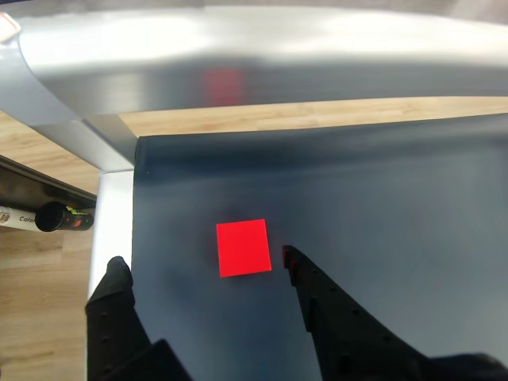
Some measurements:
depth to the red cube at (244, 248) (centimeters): 12
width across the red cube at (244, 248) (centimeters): 3
